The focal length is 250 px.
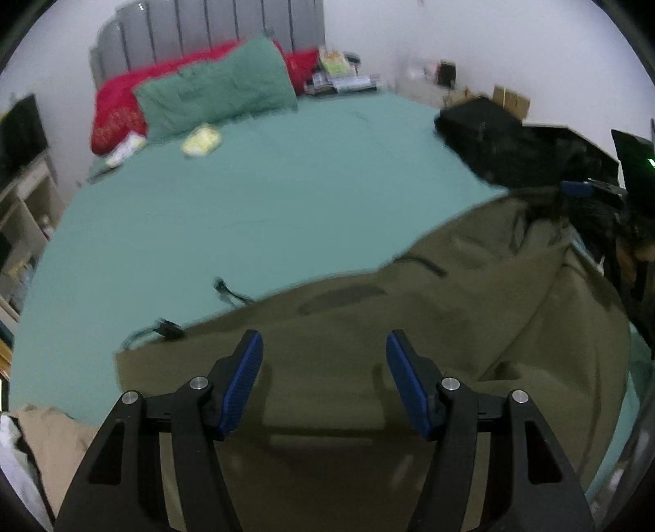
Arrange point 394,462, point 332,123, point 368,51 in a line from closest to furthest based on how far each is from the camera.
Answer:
1. point 394,462
2. point 332,123
3. point 368,51

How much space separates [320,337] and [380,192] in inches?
12.40

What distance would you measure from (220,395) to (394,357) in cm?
7.1

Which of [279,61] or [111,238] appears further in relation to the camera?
[279,61]

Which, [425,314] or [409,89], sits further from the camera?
[409,89]

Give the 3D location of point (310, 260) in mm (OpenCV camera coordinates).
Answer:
(-17, -8, 307)

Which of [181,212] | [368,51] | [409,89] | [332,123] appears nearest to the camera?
[181,212]

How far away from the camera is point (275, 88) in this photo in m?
0.727

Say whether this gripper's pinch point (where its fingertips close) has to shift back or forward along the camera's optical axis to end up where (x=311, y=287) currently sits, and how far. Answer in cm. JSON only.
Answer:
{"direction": "forward", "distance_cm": 9.9}

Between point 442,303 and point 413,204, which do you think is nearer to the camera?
point 442,303

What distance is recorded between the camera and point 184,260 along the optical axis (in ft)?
1.042

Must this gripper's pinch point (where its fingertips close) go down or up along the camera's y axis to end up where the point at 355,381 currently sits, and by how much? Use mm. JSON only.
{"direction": "down", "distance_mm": 29}

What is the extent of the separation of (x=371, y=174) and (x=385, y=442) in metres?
0.430

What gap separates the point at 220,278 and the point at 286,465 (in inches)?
9.40

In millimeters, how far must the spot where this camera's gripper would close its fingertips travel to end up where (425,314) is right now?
79

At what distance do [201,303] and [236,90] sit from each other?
80.8 centimetres

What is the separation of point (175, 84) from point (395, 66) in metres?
1.670

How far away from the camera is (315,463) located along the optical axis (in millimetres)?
102

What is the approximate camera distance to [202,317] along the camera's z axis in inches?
10.18

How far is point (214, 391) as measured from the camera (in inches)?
2.77

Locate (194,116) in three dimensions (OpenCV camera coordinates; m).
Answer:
(-0.473, -0.551, 0.712)

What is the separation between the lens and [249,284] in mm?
287

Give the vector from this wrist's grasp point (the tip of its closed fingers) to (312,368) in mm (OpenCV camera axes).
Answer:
(-6, 23, 7)

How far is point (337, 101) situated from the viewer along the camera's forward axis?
867 mm

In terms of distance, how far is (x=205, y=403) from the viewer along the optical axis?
0.213 ft

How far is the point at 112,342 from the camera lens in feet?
0.754

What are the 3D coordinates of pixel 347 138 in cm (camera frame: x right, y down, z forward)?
(5.9, -32.5, 57.7)
